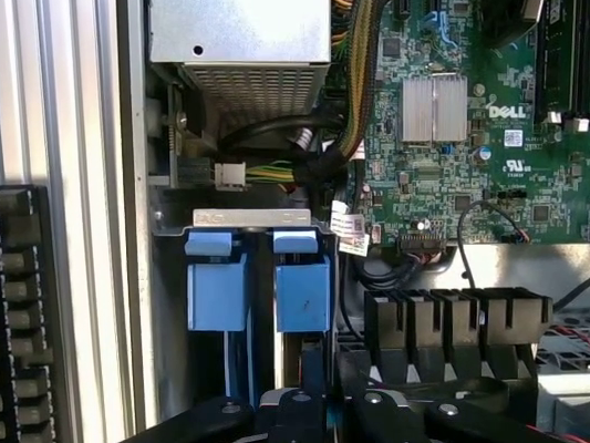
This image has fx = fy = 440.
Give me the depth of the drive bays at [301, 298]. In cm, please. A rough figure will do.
~17 cm
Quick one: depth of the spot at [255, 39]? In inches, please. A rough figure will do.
~6 in
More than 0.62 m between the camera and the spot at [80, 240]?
no
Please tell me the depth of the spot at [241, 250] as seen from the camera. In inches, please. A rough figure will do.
~7 in
